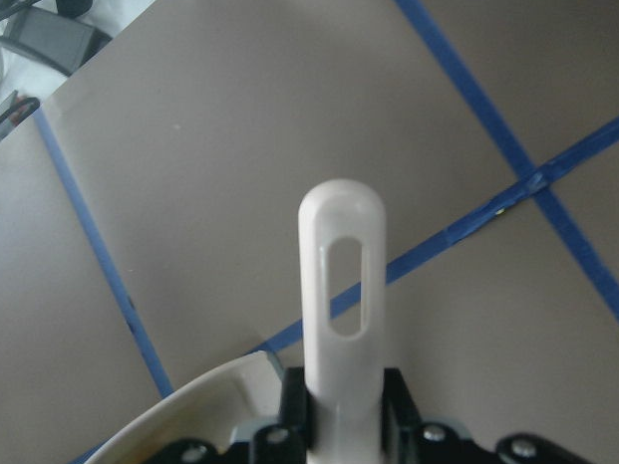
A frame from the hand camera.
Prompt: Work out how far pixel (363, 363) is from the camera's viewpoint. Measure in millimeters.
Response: approx. 140 mm

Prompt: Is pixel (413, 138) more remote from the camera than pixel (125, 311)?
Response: no

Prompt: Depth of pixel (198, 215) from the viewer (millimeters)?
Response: approx. 294 mm

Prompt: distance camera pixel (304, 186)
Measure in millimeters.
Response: approx. 273 mm

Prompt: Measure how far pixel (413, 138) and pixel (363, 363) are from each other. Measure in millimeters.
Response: approx. 153 mm

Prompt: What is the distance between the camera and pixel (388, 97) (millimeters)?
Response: approx. 261 mm

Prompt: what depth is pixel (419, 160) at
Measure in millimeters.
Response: approx. 253 mm

